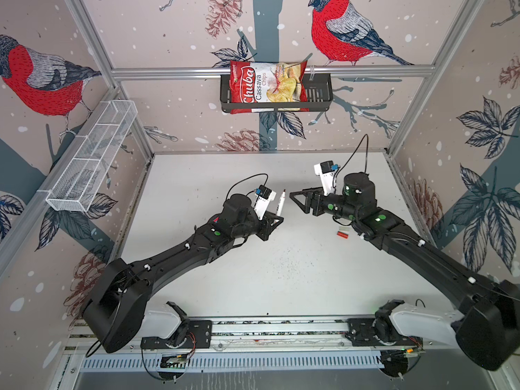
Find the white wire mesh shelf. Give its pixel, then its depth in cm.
(100, 142), 83.7 cm
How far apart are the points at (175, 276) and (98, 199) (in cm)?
57.3
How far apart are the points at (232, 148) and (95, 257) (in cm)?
71.8
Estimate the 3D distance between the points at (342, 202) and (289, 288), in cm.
37.2
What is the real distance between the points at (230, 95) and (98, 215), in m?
0.640
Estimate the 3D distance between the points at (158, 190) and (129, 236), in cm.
21.4
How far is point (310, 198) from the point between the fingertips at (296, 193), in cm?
9.6
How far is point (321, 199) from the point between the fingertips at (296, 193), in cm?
10.7
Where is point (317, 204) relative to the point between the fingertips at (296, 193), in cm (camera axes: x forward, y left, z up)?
-10.3, -4.1, -2.0
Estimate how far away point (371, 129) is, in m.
1.187
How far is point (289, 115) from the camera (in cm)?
114.0
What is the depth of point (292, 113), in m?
1.137
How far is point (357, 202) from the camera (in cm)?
60.6
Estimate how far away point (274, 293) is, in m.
0.831
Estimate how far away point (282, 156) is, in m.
1.264
